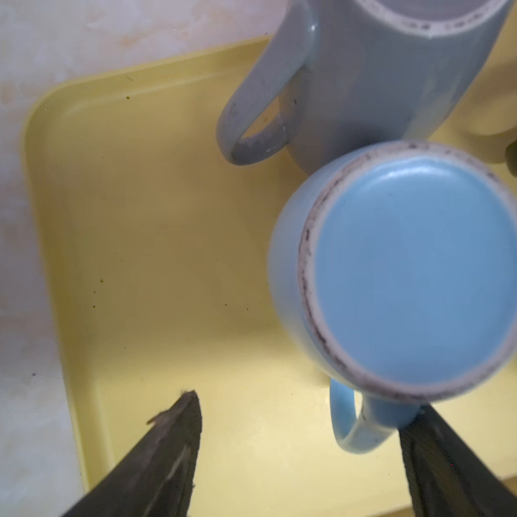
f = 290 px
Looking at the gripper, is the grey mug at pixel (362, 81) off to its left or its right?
Right for the grey mug at pixel (362, 81).
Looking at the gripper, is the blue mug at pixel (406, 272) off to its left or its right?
Right for the blue mug at pixel (406, 272).
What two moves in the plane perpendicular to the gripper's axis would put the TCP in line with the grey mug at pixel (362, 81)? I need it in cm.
Go 2.0 centimeters right and 9.1 centimeters up.
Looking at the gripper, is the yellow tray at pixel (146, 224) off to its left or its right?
Left for the yellow tray at pixel (146, 224).
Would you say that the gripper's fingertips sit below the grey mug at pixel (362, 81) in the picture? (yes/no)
Yes.
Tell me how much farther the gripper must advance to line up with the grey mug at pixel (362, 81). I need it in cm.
Something like 3.5 centimeters.
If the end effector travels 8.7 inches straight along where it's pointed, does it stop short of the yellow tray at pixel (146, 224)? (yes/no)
no
